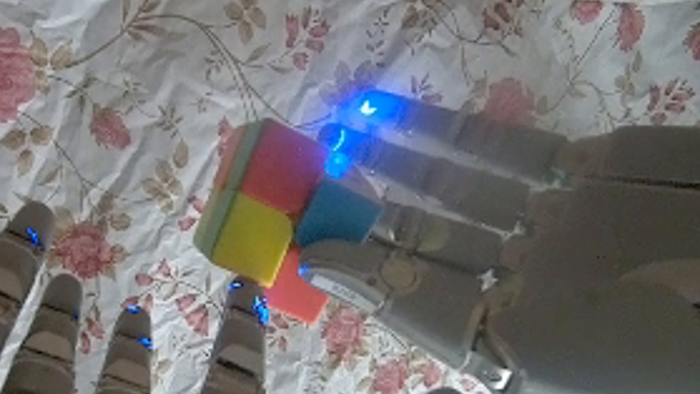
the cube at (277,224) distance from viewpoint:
7.9 inches
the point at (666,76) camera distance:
37.8 inches
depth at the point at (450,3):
28.9 inches
